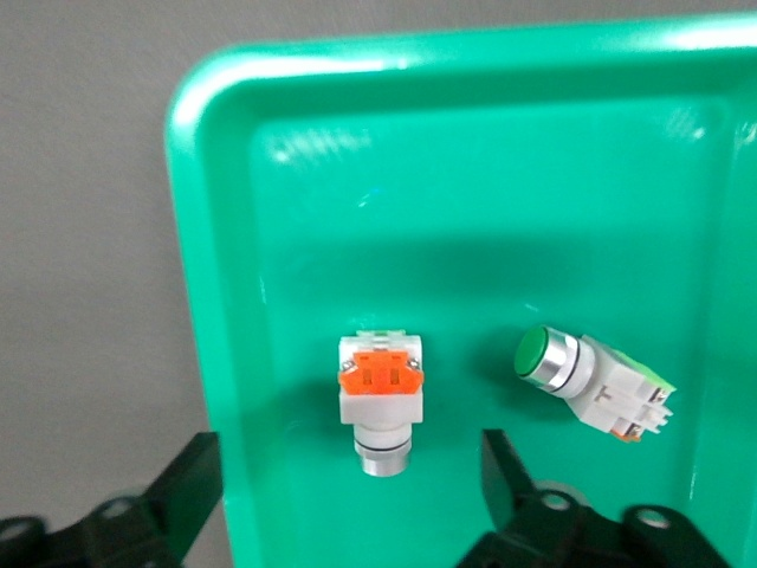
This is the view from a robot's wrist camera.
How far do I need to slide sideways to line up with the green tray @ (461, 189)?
1.8 in to the right

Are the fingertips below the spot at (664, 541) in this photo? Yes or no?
no

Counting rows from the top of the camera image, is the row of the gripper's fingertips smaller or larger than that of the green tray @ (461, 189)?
larger

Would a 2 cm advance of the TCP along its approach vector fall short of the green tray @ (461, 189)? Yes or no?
yes

